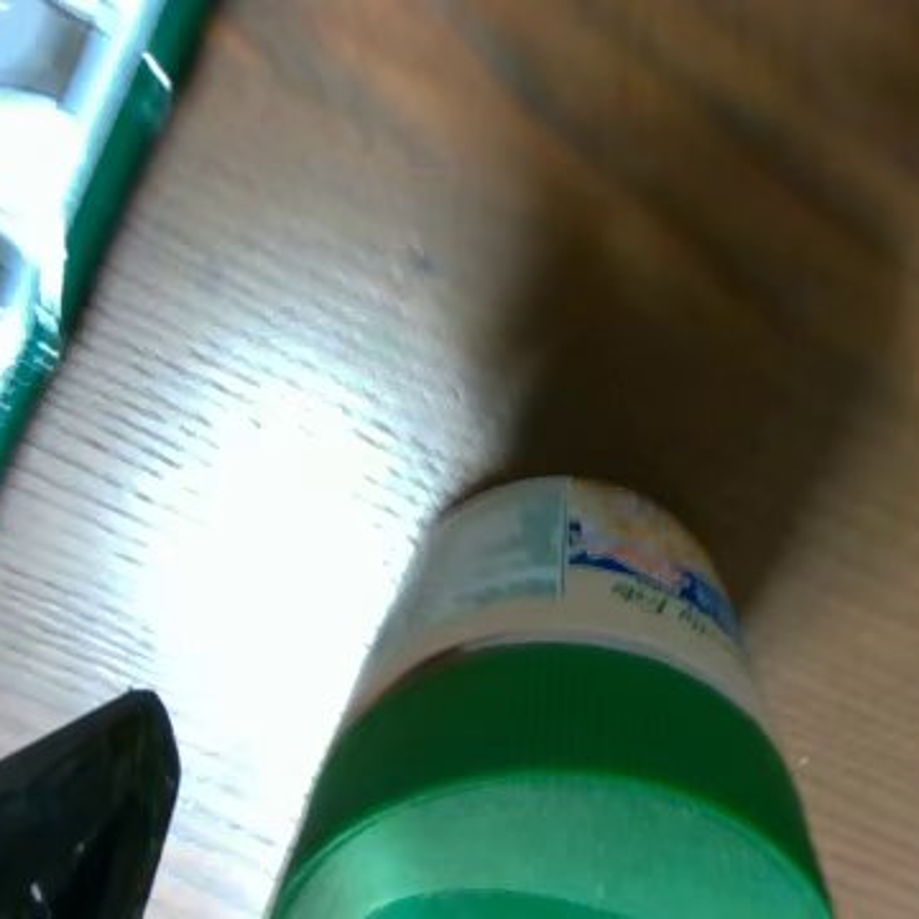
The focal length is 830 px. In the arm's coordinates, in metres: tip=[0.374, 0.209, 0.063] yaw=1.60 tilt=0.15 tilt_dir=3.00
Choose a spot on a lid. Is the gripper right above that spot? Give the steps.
Lid: at (550, 787)
Going straight down, the gripper lands at: (577, 759)
Gap right in the image ≈ -0.004 m
Gap up in the image ≈ 0.006 m (measured parallel to the ground, though from here the point appears below the landing spot)
Image right, in the arm's axes = (cos(yaw), sin(yaw)) = (cos(1.60), sin(1.60)) = (-0.029, 1.000)
Image up, in the arm's axes = (-sin(yaw), cos(yaw)) = (-1.000, -0.029)
Move = gap right × image right + gap up × image up = -0.004 × (-0.029, 1.000) + 0.006 × (-1.000, -0.029) = (-0.006, -0.004) m
New position = tip + move = (0.374, 0.209) + (-0.006, -0.004) = (0.368, 0.205) m
Length of the move = √((-0.006)² + (-0.004)²) = 0.007 m
Lined up (within 0.02 m)? 0.007 < 0.02, so yes
